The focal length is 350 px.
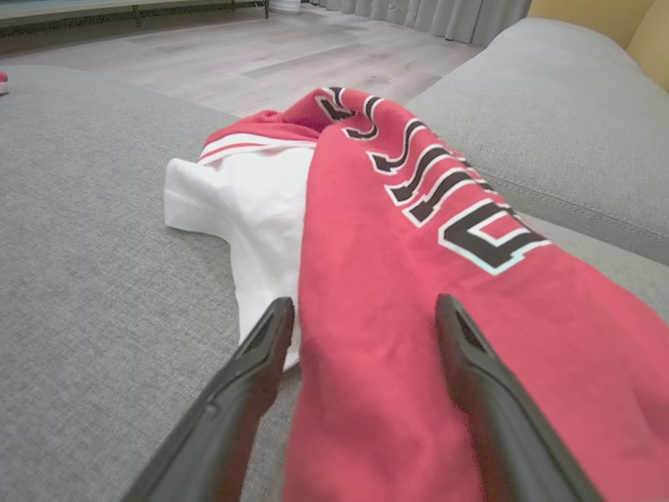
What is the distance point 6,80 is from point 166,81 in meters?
1.289

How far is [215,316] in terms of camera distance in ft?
0.477

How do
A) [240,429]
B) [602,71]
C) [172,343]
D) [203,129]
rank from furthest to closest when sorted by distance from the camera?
[602,71] → [203,129] → [172,343] → [240,429]

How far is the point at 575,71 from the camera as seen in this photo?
74.4cm

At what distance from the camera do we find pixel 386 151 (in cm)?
15.8

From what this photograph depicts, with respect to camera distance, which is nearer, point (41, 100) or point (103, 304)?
point (103, 304)

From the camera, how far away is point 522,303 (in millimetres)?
98

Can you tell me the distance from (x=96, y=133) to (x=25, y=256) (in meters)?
0.140

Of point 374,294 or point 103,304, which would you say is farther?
point 103,304

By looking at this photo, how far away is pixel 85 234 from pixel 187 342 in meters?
0.089

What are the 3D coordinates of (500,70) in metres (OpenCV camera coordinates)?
(0.319, -0.348, 0.674)

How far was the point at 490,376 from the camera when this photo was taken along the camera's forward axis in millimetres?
71

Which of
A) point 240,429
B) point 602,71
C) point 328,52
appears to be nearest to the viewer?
point 240,429

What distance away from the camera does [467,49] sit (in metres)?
2.728

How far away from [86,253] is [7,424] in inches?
3.15

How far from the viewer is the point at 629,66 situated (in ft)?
3.638

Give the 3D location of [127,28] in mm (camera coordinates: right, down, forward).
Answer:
(-1110, -1195, 2002)

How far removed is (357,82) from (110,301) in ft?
5.883

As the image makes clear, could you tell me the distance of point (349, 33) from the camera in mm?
2600

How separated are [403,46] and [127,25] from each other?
1.701 metres

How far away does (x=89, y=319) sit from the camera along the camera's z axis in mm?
140

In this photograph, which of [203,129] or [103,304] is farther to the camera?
[203,129]

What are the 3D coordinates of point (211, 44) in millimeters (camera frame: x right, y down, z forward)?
(-637, -1068, 1926)
